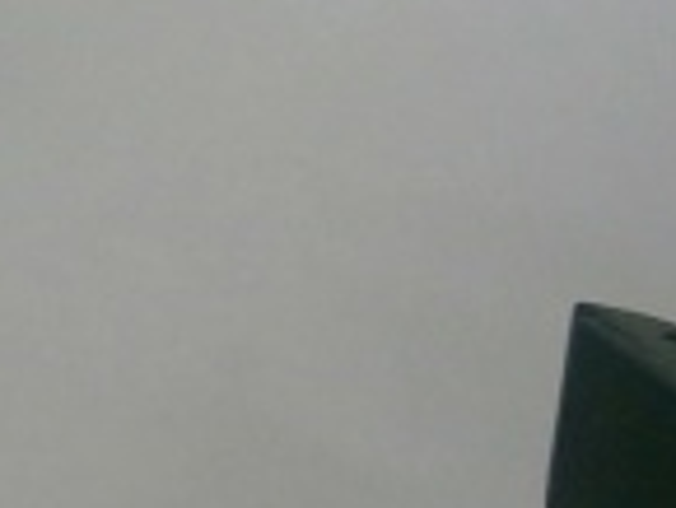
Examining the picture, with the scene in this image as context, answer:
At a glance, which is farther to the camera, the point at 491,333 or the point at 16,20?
the point at 16,20

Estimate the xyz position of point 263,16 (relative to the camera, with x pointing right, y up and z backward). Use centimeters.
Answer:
(-2.3, 6.9, -30.2)

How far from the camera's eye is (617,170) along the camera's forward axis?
0.786ft

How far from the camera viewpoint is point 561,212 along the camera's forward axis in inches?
9.22

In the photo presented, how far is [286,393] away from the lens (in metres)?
0.21

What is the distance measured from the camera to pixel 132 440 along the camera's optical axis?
0.21 meters

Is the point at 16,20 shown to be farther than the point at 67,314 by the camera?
Yes

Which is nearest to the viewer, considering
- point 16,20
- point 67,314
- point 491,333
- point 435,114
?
point 491,333

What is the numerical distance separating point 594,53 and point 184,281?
0.375 ft

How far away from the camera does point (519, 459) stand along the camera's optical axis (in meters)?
0.20

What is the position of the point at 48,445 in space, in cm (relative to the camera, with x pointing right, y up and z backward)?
(-6.4, -4.2, -21.5)

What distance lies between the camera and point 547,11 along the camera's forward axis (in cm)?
27.8

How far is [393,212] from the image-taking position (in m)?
0.24

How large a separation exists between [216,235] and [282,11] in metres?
0.09

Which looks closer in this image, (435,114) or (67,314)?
(67,314)

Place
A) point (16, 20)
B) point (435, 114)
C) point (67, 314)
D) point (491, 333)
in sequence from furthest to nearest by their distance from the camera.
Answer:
point (16, 20), point (435, 114), point (67, 314), point (491, 333)

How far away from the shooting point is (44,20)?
0.33 meters

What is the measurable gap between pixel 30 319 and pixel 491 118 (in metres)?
0.12

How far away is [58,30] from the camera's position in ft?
1.05

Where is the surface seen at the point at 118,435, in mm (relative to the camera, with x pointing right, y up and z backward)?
(-48, -40, -214)

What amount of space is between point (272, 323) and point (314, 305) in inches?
0.40

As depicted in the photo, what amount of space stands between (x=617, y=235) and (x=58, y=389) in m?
0.13

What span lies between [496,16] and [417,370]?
0.11 metres
